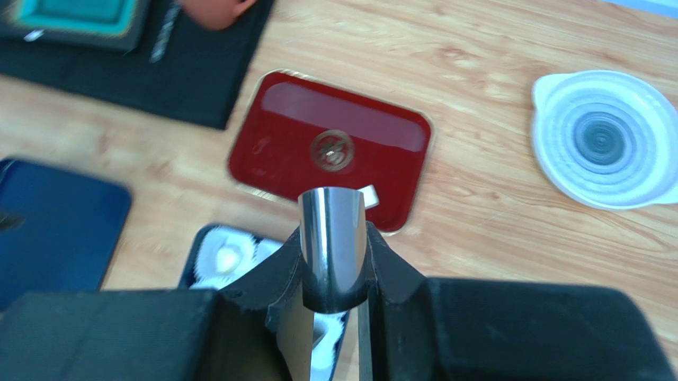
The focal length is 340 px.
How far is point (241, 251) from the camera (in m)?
0.409
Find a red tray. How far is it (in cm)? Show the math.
Location: (326, 136)
Endpoints: (245, 120), (419, 178)
Span in the image = √((419 − 245)² + (178 − 120)²) = 183 px
True span ≈ 23.8 cm
Distance = focal length × true span / span in the image = 340 × 23.8 / 183 = 44.2 cm
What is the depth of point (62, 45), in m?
0.470
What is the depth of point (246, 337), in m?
0.050
